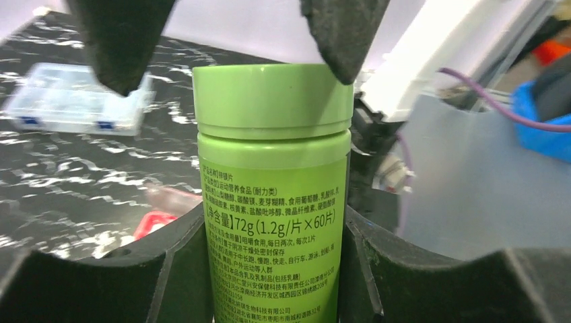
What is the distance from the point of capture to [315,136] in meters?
0.08

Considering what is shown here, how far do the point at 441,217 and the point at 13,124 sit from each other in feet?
2.49

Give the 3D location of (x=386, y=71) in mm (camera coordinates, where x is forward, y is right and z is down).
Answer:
(381, 139, -122)

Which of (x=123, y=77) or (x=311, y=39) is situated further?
(x=311, y=39)

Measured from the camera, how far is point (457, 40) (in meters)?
0.32

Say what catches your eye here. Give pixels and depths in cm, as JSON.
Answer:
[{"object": "cap", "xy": [273, 100], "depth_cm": 7.0}, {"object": "green pill bottle", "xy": [273, 168], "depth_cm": 7.5}]

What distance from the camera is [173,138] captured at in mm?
527

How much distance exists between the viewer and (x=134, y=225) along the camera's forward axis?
0.43 metres

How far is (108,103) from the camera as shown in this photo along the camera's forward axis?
0.51 metres

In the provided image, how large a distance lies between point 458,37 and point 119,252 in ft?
1.25

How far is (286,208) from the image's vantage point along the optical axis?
0.08 m

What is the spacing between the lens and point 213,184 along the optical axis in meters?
0.08

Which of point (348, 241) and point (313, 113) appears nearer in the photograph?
point (313, 113)

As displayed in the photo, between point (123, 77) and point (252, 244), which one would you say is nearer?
point (252, 244)

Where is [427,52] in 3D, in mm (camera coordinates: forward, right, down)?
(335, 172, -130)

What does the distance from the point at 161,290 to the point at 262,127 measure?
4.5 centimetres

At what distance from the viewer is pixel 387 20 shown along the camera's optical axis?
1.996 feet

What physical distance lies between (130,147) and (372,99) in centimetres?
40.5
